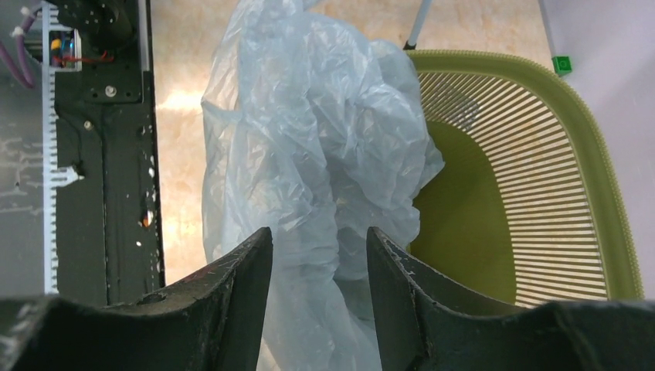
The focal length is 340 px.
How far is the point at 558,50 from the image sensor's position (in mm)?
649

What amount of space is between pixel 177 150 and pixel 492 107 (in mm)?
392

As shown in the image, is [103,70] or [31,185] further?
[103,70]

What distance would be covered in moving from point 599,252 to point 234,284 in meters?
0.276

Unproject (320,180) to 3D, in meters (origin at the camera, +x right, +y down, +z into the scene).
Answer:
(-0.004, -0.004, 0.173)

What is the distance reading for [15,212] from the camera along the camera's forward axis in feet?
1.323

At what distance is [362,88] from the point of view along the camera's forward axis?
17.5 cm

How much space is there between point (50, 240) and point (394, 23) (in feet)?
1.950

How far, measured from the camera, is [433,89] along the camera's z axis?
25.6cm

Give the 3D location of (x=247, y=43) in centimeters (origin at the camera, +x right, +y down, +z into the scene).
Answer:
(-4.3, -7.8, 18.0)

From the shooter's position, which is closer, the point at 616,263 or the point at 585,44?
the point at 616,263

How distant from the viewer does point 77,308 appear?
0.116 ft

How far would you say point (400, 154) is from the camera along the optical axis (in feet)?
0.627

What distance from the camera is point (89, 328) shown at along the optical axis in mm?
37

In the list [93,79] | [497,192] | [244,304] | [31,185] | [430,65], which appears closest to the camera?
[244,304]

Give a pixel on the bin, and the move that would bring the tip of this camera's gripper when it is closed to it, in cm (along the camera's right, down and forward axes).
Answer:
(541, 178), offset (18.7, -2.9, 13.4)

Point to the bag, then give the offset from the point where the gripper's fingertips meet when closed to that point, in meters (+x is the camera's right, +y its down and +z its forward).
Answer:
[309, 132], offset (-0.005, -0.048, 0.016)

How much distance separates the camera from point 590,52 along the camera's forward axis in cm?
60.2

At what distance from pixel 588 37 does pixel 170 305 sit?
79.7 centimetres
